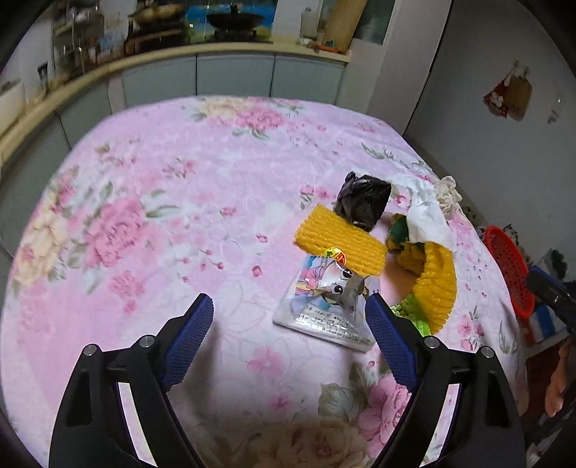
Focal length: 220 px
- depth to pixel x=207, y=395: 0.110 m
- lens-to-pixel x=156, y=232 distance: 0.175 m
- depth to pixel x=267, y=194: 0.224 m
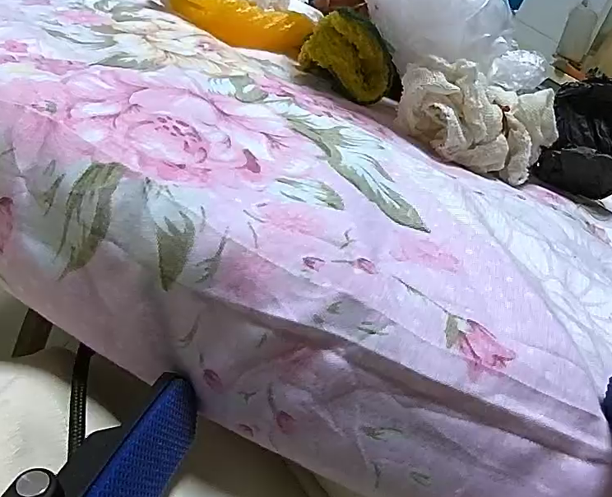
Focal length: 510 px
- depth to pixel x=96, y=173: 0.108 m
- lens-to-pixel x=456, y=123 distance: 0.206 m
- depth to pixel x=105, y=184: 0.106 m
